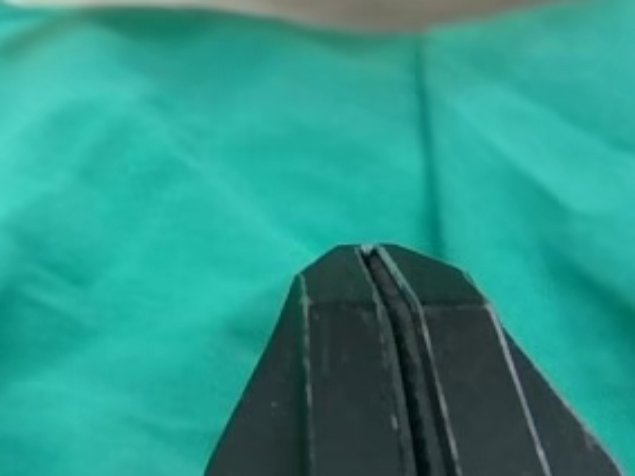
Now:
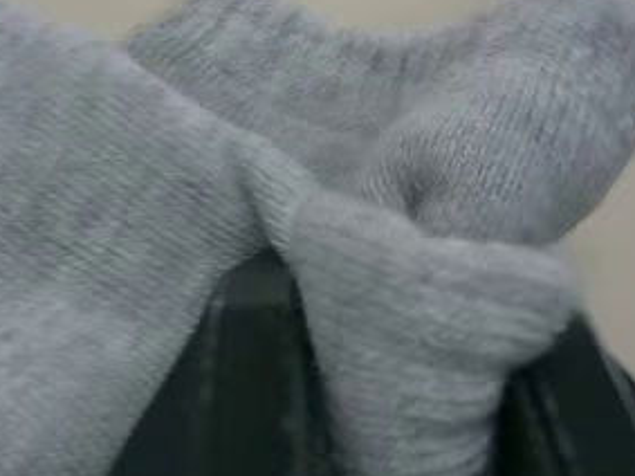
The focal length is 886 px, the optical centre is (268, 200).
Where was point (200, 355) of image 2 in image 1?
on the gripper
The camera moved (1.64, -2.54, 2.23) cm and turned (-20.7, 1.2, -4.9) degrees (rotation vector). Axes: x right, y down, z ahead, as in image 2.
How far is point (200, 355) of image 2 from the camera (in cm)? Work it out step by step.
In image 1: it moves with the camera, so can't triangulate
Depth by eye ≈ 6.7 cm
